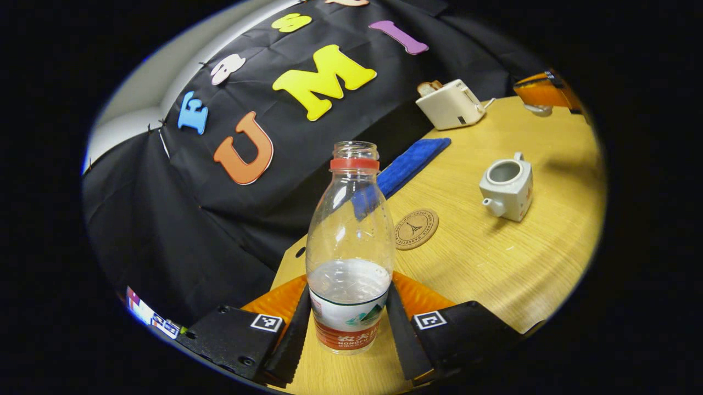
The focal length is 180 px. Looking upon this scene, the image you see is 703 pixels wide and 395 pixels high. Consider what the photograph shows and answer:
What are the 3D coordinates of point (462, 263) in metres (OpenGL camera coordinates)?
(0.127, -0.082, -0.156)

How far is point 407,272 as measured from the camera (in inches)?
7.94

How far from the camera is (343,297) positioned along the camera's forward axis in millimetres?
84

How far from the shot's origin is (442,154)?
39.2cm

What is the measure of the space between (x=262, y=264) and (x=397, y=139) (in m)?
0.816

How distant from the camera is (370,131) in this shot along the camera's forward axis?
0.561 m

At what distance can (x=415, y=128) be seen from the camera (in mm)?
571

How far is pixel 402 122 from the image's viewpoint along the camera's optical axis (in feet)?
1.825

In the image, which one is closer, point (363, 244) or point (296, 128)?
point (363, 244)

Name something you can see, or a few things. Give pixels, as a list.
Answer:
- water bottle [350, 258]
- round cork coaster [416, 228]
- open teapot [508, 186]

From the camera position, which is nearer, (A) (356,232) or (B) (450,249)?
(A) (356,232)

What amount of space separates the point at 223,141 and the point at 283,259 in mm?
613

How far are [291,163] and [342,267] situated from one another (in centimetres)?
57.4

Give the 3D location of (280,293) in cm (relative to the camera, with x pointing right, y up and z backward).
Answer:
(-4.7, -7.2, -9.5)

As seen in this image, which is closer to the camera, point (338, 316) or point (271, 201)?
point (338, 316)

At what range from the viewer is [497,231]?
14.5cm

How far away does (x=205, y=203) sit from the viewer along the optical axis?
22.99 inches

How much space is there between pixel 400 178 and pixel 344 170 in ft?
1.176
